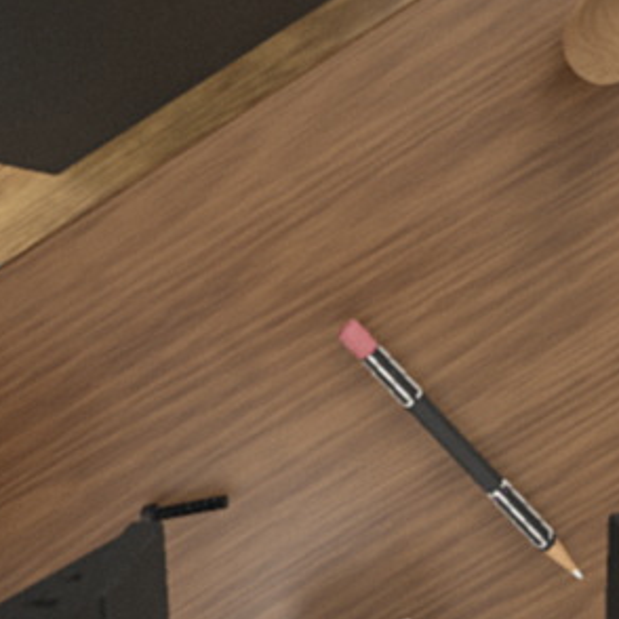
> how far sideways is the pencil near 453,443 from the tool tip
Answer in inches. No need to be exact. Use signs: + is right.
1
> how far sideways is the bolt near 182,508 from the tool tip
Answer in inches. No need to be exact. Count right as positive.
-3
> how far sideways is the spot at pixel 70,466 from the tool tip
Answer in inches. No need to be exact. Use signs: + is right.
-4
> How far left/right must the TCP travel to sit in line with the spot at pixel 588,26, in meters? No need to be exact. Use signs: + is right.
0.06
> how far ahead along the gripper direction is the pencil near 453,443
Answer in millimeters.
101
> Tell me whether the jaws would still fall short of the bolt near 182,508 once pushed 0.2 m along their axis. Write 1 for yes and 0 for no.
0
